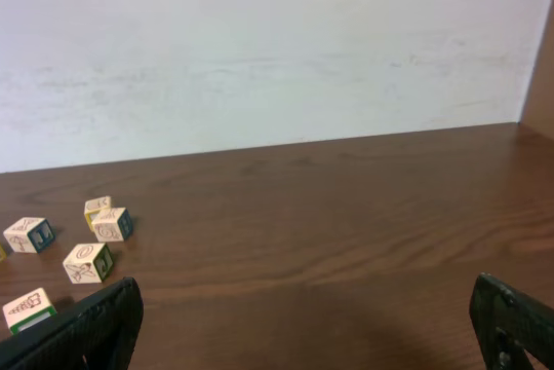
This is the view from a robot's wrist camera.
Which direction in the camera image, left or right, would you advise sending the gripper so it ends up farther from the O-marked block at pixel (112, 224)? right
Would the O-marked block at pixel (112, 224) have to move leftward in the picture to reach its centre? no
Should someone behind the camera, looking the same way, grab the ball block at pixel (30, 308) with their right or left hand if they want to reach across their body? right
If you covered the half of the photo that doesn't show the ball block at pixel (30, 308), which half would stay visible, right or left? left
